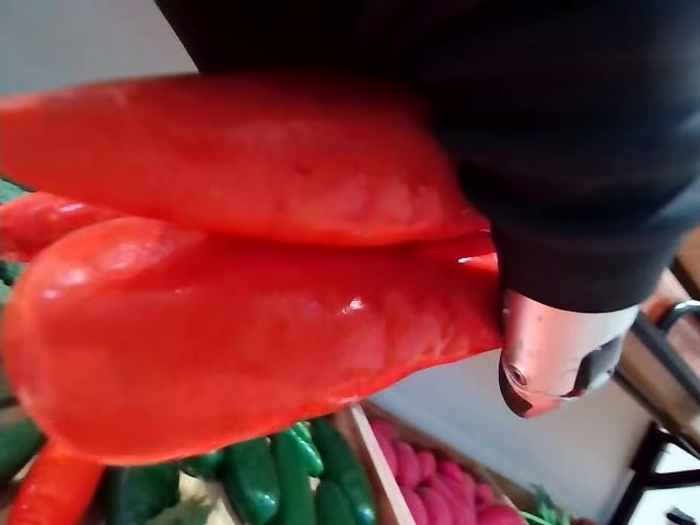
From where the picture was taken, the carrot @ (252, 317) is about 6.8 centimetres away.
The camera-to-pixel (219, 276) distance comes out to 6.7 centimetres.
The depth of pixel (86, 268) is 6.3 centimetres.
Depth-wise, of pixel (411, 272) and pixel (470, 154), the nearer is pixel (470, 154).
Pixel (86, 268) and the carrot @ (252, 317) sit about 3.2 centimetres from each other.
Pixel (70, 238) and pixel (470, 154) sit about 8.2 centimetres from each other.
